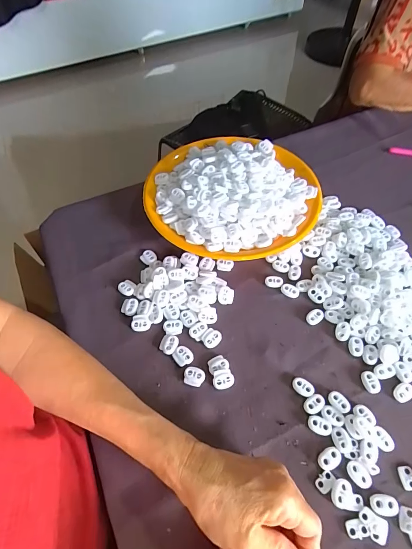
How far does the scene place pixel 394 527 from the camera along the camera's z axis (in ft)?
0.88

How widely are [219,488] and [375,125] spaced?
632 mm

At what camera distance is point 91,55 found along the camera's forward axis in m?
1.92

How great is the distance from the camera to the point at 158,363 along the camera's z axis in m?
0.35

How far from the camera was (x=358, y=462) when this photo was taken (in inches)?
11.52

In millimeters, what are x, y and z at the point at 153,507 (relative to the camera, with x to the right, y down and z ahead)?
(-46, 203, 278)

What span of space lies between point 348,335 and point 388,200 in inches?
10.24

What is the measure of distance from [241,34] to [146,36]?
0.66m

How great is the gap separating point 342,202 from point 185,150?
25.7cm

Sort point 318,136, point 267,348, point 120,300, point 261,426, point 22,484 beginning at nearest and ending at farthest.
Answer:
point 22,484
point 261,426
point 267,348
point 120,300
point 318,136

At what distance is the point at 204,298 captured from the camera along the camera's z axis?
15.14 inches

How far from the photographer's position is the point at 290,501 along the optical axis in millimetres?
231

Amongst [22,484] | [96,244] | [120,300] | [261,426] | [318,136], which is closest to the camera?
[22,484]

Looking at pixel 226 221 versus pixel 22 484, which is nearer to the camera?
pixel 22 484

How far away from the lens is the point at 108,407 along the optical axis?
261mm

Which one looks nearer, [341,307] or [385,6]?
[341,307]

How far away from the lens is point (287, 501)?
0.755ft

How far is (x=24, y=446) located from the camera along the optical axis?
0.23 metres

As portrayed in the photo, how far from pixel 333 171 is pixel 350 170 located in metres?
0.03

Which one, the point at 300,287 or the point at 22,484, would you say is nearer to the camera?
the point at 22,484

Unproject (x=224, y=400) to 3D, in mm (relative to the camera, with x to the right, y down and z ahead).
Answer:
(19, 129, 328)

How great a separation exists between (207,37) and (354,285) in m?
2.47

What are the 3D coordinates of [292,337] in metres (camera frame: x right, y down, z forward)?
(0.099, 0.072, 0.365)
